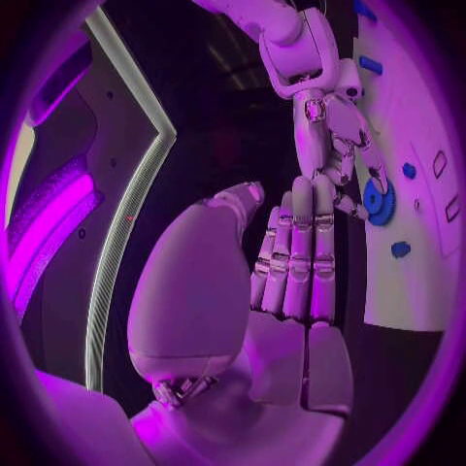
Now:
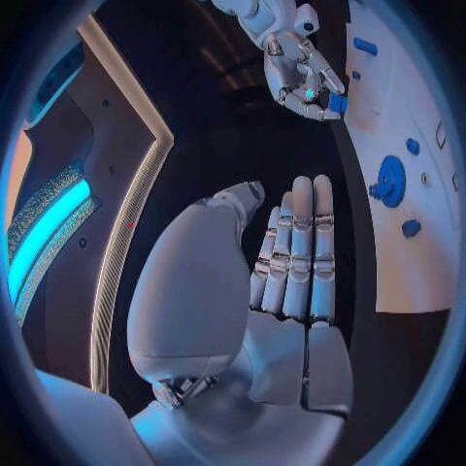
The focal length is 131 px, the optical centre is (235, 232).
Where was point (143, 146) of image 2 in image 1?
[145, 140]
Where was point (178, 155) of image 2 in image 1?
[180, 151]
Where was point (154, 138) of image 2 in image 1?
[157, 133]
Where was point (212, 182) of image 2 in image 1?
[213, 180]
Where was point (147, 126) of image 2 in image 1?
[150, 120]
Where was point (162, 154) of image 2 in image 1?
[164, 149]
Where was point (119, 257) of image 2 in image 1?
[118, 249]
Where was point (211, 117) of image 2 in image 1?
[214, 116]
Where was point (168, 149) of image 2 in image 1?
[170, 144]
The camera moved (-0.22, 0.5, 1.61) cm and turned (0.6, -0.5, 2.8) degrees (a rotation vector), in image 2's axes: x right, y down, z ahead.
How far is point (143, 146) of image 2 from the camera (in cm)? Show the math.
Same point in image 1: (145, 140)
Lens distortion: too large to triangulate
Depth by eye ≈ 128.8 cm
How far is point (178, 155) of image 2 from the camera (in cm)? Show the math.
Same point in image 1: (180, 151)
Lens distortion: too large to triangulate
Depth by eye ≈ 131.1 cm
